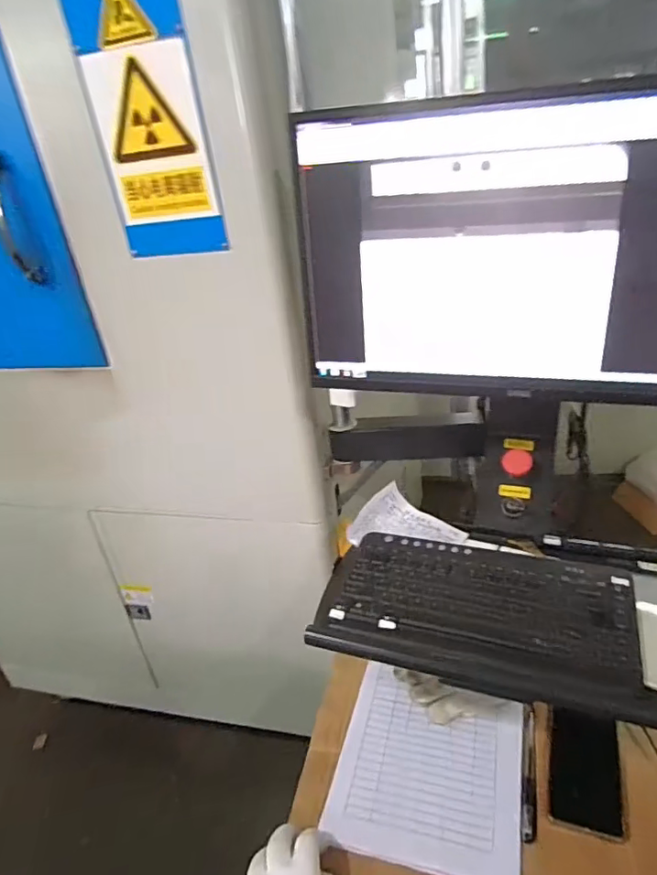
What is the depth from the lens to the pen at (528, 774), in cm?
62.4
